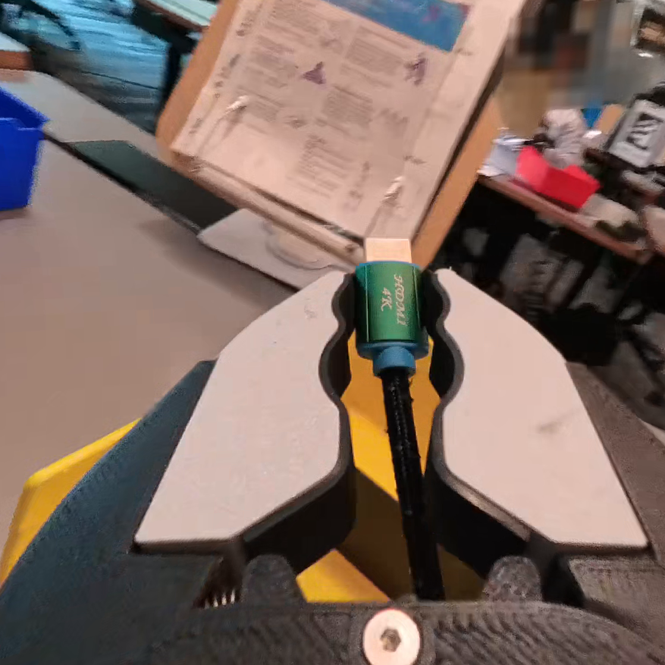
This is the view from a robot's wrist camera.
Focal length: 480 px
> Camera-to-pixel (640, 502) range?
6.4 centimetres.
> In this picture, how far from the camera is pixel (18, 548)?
23.4 centimetres.
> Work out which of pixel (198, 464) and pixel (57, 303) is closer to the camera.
Pixel (198, 464).
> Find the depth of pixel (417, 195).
49.1 centimetres.
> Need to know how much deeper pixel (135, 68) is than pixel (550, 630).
368.1 centimetres.
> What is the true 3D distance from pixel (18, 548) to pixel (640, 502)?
25.4 centimetres.
